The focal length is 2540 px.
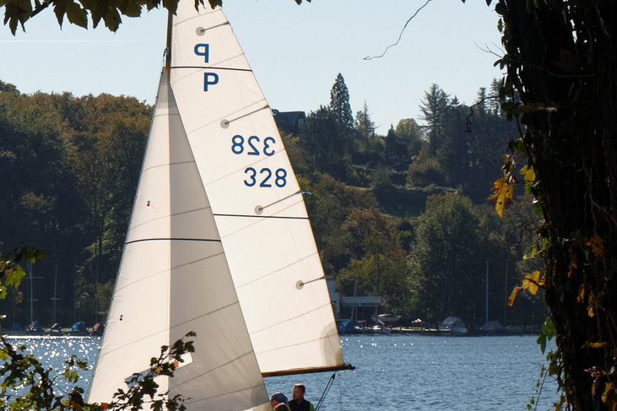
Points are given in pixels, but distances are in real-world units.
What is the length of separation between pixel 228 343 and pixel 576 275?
34.9m

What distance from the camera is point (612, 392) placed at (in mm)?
7593

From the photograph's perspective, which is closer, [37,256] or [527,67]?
[527,67]

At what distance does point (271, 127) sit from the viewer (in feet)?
148

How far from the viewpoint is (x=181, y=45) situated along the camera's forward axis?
145 feet

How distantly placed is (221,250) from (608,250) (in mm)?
35552

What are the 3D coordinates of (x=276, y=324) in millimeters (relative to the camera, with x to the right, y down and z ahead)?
(-589, 2183, 46658)

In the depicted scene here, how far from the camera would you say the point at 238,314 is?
4333 centimetres

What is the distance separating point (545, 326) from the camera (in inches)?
350

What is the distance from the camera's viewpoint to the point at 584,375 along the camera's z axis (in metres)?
8.19

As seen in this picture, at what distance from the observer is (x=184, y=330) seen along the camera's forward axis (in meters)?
43.2

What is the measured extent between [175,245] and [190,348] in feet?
108

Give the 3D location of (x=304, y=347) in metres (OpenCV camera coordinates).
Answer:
(-0.08, 2.61, 46.86)

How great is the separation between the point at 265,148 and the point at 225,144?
2.58 ft

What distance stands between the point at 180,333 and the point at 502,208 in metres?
33.2

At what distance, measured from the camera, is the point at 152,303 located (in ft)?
141

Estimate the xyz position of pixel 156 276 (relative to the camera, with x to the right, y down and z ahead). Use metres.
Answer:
(-2.59, 1.21, 43.27)

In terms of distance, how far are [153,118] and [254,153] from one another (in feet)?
7.54

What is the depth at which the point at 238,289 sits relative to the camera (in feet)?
152
